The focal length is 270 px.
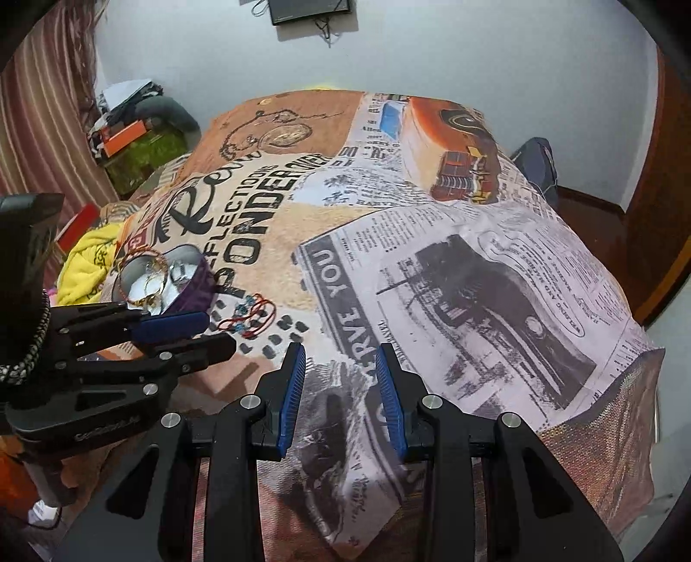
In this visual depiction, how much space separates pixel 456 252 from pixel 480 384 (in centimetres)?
12.4

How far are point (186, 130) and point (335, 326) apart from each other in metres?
1.860

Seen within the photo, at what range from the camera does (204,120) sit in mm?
1333

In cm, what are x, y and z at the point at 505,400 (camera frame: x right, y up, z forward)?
(8.1, -5.5, 10.1)

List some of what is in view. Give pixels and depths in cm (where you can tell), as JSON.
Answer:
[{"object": "bedspread", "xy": [475, 242], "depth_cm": 20.9}, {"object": "yellow cloth", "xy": [86, 268]}, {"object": "bracelet", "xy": [251, 318]}]

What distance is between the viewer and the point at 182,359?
0.120 meters

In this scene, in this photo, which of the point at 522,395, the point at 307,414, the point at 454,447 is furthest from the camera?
the point at 307,414

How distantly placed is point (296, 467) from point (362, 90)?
4.876 feet

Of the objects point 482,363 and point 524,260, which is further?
point 524,260

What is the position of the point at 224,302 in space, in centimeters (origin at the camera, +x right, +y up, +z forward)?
(-9.5, -1.4, 21.1)

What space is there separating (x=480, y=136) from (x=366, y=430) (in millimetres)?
613

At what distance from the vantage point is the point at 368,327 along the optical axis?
19.0 centimetres

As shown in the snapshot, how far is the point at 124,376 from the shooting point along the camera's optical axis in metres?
0.087

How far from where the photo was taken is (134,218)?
46.6 cm

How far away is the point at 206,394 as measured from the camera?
0.519ft

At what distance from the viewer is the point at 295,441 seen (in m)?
0.142

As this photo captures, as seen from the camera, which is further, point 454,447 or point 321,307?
point 321,307

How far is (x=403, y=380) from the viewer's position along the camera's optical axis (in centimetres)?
9.1
